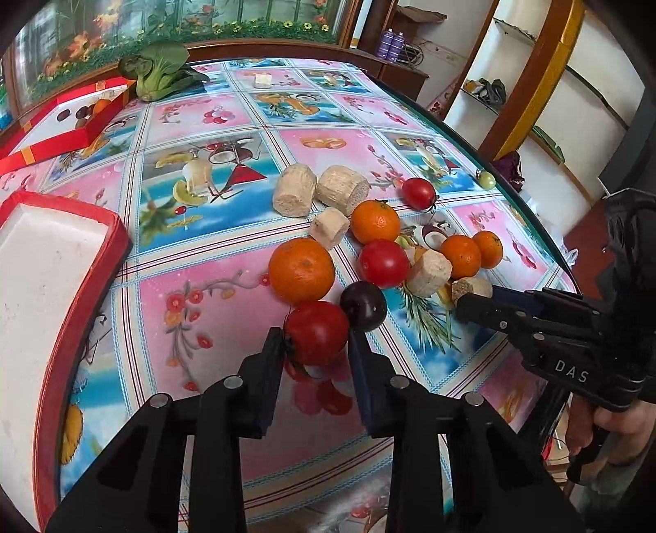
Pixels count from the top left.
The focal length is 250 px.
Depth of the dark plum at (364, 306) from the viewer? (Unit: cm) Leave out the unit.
12.7

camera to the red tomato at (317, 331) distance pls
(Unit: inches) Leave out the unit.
4.3

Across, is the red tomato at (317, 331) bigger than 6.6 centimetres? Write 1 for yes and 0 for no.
0

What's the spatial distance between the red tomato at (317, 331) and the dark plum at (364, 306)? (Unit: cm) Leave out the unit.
3.2

